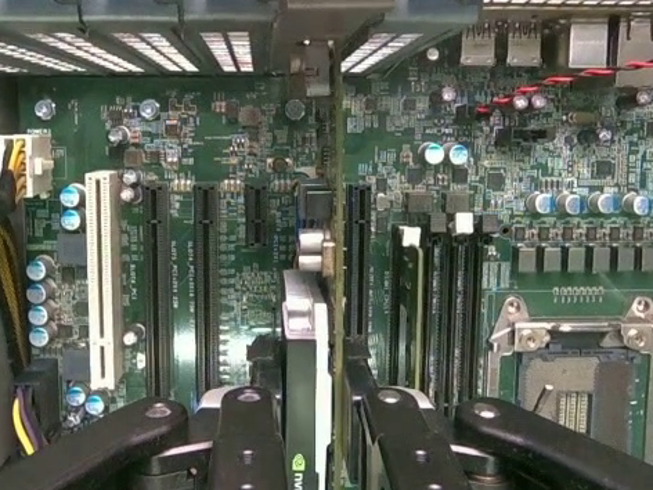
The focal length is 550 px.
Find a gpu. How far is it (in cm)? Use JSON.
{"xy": [305, 349], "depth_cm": 13.3}
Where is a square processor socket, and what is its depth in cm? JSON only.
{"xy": [577, 368], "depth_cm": 23.0}
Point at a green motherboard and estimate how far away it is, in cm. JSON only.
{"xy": [212, 132], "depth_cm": 22.1}
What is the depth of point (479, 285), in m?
0.226
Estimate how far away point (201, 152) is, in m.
0.222
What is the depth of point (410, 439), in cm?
9.1
